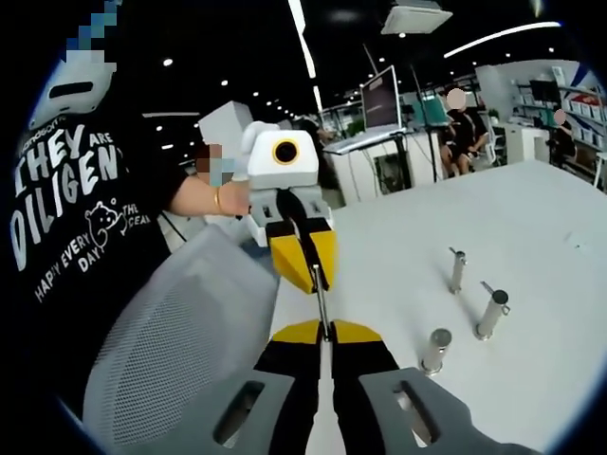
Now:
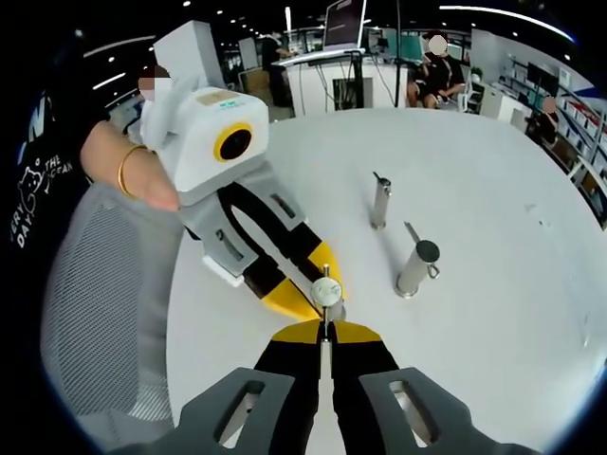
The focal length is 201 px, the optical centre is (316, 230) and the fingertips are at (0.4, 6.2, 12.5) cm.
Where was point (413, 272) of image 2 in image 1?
[489, 318]
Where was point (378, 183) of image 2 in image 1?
[455, 256]
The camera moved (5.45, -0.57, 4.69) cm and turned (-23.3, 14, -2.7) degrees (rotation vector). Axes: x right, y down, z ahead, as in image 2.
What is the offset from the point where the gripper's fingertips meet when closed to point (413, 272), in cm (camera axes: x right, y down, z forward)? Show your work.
Same point in image 1: (489, 318)
Lens distortion: too large to triangulate
Estimated depth ≈ 14.1 cm
Right of the camera ≈ 7.5 cm
Down from the camera ≈ 3.3 cm
From the fingertips = (right, down, depth) - fingertips = (7.5, 3.3, 14.1) - (0.4, 6.2, 12.5) = (7.1, -2.9, 1.6) cm
Between the fingers? no
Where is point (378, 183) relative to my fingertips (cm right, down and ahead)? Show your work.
Same point in image 1: (455, 256)
Lens distortion: too large to triangulate
Estimated depth ≈ 17.7 cm
Right of the camera ≈ 5.8 cm
Down from the camera ≈ -4.4 cm
From the fingertips = (right, down, depth) - fingertips = (5.8, -4.4, 17.7) - (0.4, 6.2, 12.5) = (5.4, -10.6, 5.2) cm
Between the fingers? no
